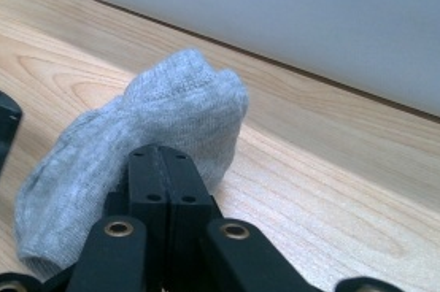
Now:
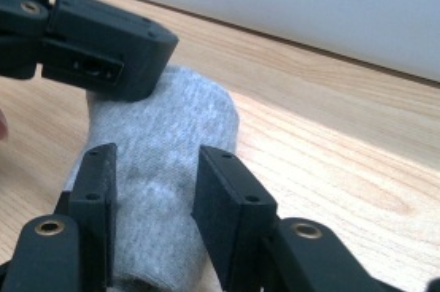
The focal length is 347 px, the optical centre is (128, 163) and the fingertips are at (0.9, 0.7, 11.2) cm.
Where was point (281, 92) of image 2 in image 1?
[277, 120]
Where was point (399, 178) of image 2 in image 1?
[394, 217]
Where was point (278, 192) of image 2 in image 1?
[269, 227]
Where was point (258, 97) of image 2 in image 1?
[252, 124]
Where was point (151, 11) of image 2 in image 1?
[149, 28]
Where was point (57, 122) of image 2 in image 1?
[46, 143]
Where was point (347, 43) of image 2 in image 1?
[345, 72]
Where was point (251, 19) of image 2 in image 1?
[249, 42]
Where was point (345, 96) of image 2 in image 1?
[342, 126]
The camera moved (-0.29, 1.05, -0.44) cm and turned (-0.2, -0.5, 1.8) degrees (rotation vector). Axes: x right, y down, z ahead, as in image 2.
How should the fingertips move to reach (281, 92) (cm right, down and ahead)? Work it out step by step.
In image 1: (277, 120)
Lens distortion: small
Without the rotation = (277, 120) rotated by (0.2, 0.5, -1.8) degrees = (279, 114)
Shift in y = 114 - 92 = 22 px
Pixels from centre = 114 - 163 = -49 px
Depth = (focal length * move down - pixels from centre * move ahead) / shift = (347 * 1.05 - (-49) * (-0.44)) / 22 = (364.35 - 21.56) / 22 = 342.79 / 22 = 15.6 cm
Right of the camera = (x - centre x) * depth / focal length = (281 - 128) * 15.6 / 347 = 6.9 cm
Down from the camera = (y - centre y) * depth / focal length = (92 - 163) * 15.6 / 347 = -3.2 cm
From the fingertips = (right, down, depth) - fingertips = (6.9, -3.2, 15.6) - (0.9, 0.7, 11.2) = (6.0, -3.9, 4.4) cm
If I closed now, would that point be between the fingertips? no
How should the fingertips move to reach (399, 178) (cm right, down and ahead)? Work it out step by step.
In image 1: (394, 217)
Lens distortion: small
Without the rotation = (394, 217) rotated by (0.2, 0.5, -1.8) degrees = (400, 208)
Shift in y = 208 - 178 = 30 px
Pixels from centre = 208 - 163 = 45 px
Depth = (focal length * move down - pixels from centre * move ahead) / shift = (347 * 1.05 - 45 * (-0.44)) / 30 = (364.35 - (-19.8)) / 30 = 384.15 / 30 = 12.8 cm
Right of the camera = (x - centre x) * depth / focal length = (399 - 128) * 12.8 / 347 = 10.0 cm
Down from the camera = (y - centre y) * depth / focal length = (178 - 163) * 12.8 / 347 = 0.6 cm
From the fingertips = (right, down, depth) - fingertips = (10.0, 0.6, 12.8) - (0.9, 0.7, 11.2) = (9.1, -0.1, 1.6) cm
If I closed now, would that point be between the fingertips? no
